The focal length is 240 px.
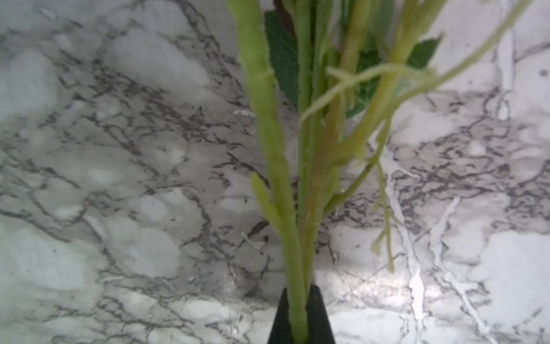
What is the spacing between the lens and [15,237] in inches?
3.90

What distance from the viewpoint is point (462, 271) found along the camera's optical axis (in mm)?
84

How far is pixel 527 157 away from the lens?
0.071 metres

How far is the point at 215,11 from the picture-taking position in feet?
0.230

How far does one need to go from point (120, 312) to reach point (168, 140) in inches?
2.83

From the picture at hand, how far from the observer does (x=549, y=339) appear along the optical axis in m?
0.087

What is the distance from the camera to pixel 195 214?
8.8 cm

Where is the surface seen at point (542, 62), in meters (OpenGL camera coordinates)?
(0.080, 0.031, -0.063)

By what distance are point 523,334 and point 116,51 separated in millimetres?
176

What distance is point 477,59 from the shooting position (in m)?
0.065

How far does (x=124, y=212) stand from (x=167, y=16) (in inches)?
2.51

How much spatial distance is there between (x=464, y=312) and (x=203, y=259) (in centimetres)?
10.2

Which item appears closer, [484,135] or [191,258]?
[484,135]

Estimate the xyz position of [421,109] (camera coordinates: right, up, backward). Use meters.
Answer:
(0.047, 0.019, -0.071)

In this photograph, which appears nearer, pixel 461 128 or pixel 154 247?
pixel 461 128

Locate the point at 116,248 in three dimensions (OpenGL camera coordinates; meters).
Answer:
(-0.059, -0.027, -0.096)

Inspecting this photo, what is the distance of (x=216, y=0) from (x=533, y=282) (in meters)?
0.142

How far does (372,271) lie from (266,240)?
0.041 meters

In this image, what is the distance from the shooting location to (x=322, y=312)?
0.074 meters

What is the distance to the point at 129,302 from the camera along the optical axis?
10.2 cm
